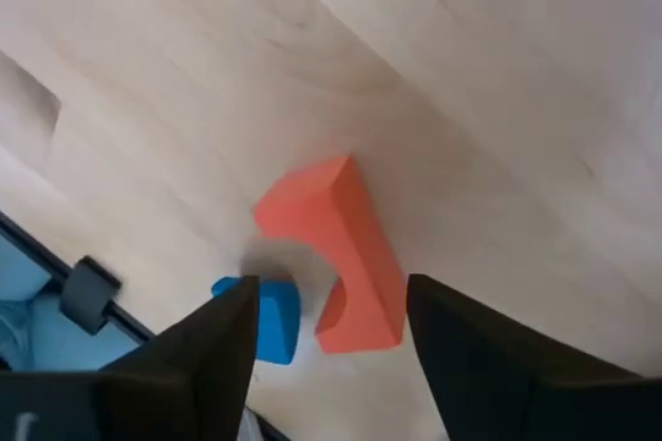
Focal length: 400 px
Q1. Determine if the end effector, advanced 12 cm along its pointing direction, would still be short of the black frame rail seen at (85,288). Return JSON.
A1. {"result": false}

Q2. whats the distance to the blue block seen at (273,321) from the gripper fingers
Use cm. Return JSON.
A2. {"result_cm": 5.9}

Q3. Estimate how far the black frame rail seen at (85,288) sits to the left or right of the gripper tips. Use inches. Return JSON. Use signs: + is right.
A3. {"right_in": -4.9}

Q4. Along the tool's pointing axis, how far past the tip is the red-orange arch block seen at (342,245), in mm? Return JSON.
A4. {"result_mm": 16}

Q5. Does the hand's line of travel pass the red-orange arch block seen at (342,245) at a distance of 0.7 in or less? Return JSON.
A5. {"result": true}

